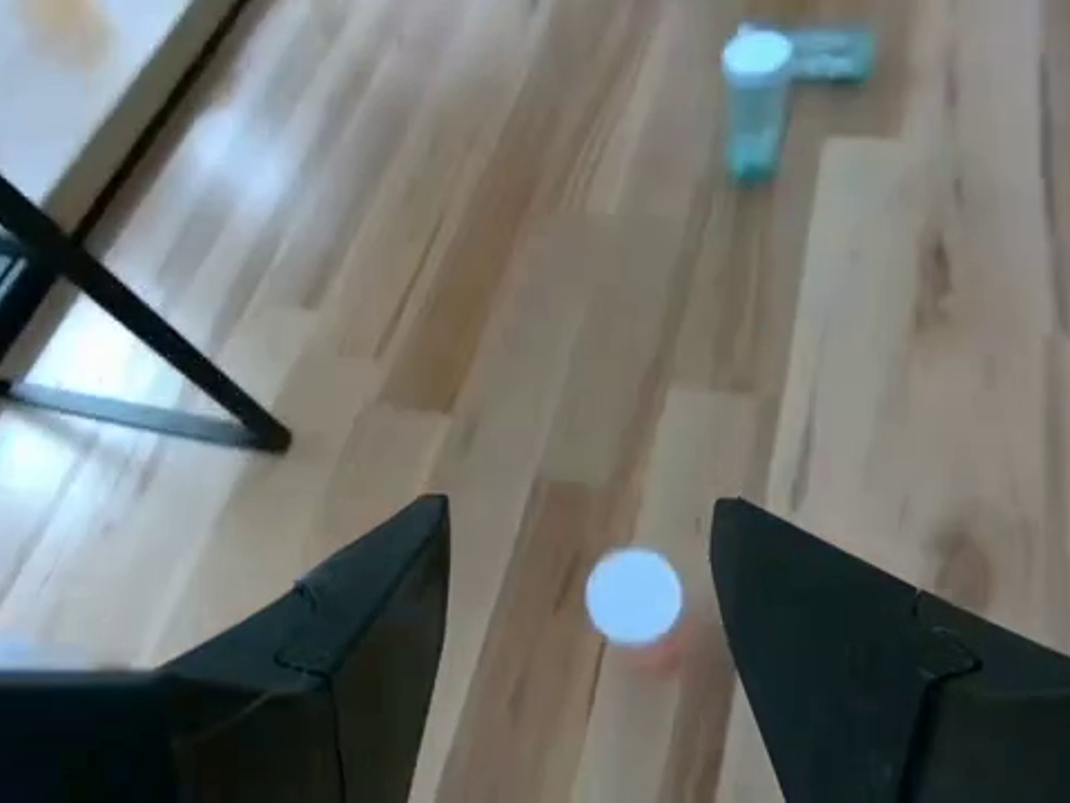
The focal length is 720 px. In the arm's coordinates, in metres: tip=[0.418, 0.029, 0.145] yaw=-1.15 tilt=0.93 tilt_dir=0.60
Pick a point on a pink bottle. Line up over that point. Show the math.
Pink bottle: pixel (634, 603)
Going straight down, the gripper lands at: (673, 709)
Gap right in the picture ≈ -0.004 m
Gap up in the picture ≈ 0.017 m
Picture right, in the arm's axes = (cos(yaw), sin(yaw)) = (cos(-1.15), sin(-1.15)) = (0.408, -0.913)
Picture up, in the arm's axes = (-sin(yaw), cos(yaw)) = (0.913, 0.408)
Move = gap right × picture right + gap up × picture up = -0.004 × (0.408, -0.913) + 0.017 × (0.913, 0.408) = (0.014, 0.011) m
Goal = tip + move = (0.418, 0.029) + (0.014, 0.011) = (0.432, 0.040) m
Distance to move = √(0.014² + 0.011²) = 0.018 m
Lined up already (within 0.02 m)? 0.018 < 0.02, so yes
